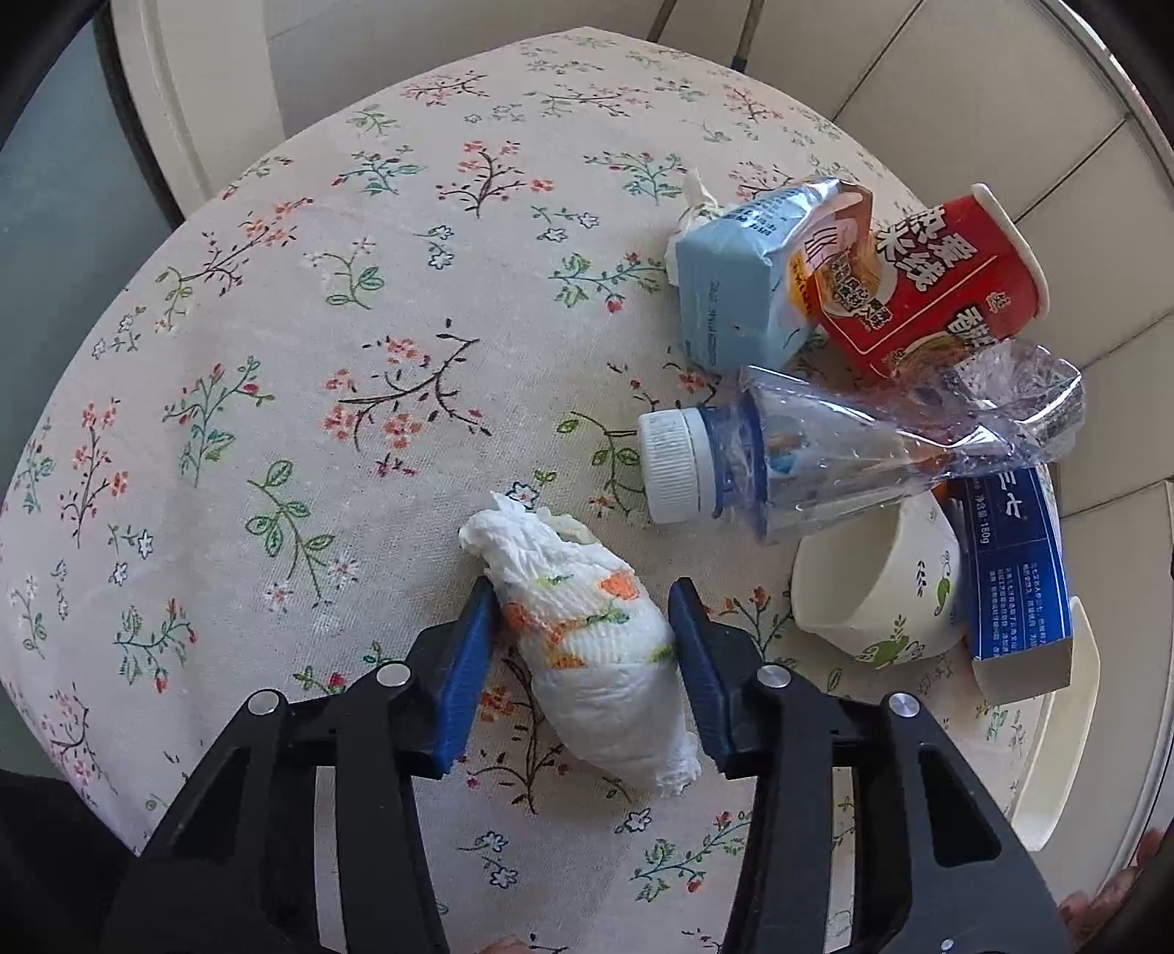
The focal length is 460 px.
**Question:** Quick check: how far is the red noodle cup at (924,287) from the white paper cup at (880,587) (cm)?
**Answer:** 9.9 centimetres

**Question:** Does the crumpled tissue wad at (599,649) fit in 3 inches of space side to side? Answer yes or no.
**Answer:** yes

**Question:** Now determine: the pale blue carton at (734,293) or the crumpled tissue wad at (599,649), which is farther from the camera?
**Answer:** the pale blue carton

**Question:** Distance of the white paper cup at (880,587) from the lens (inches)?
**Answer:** 4.3 inches

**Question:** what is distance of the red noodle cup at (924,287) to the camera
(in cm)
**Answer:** 10.9 centimetres

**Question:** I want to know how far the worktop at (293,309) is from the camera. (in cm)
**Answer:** 13.0 centimetres

